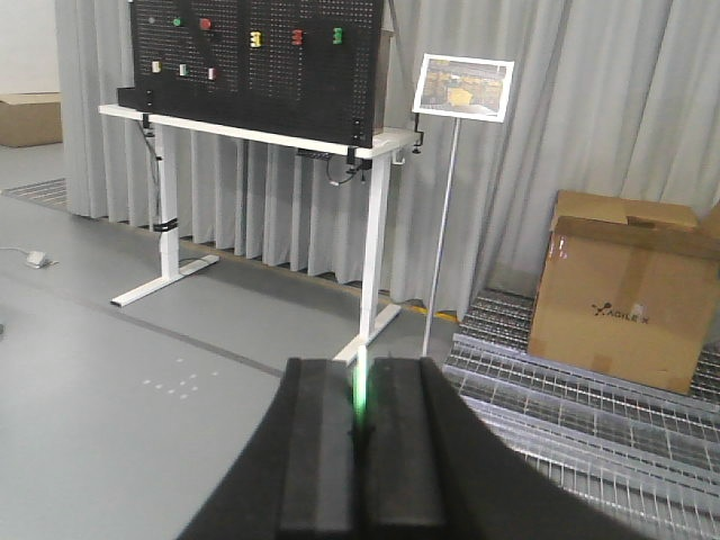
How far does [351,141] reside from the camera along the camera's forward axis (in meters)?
1.783

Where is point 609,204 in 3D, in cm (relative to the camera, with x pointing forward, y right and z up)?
(208.0, 93.4, 18.2)

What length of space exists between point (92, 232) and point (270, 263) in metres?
1.117

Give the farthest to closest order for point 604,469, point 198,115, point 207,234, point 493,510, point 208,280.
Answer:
point 207,234
point 208,280
point 198,115
point 604,469
point 493,510

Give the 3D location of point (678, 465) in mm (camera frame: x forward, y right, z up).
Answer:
(1572, 900, -595)

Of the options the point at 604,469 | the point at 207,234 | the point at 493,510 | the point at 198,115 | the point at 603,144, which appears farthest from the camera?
the point at 207,234

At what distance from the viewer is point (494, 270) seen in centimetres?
248.4

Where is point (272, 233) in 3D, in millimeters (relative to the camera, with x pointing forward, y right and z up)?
(2816, -431, 99)

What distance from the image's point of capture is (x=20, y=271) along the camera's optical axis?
8.662ft

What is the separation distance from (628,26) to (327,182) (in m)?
1.348

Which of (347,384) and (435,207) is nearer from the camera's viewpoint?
(347,384)

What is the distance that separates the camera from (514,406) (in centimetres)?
174.5

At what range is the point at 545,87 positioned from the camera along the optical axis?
7.177ft

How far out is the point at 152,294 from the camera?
2.524 m

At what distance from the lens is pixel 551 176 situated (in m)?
2.280

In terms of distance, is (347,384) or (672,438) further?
(672,438)

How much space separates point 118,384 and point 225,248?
1237mm

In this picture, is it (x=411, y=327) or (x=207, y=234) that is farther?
(x=207, y=234)

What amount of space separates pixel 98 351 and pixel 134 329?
0.187 metres

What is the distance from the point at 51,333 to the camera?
215.4cm

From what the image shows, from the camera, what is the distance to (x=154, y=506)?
4.668 ft

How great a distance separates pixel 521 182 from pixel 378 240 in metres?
0.686

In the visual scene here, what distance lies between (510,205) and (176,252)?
1.549m
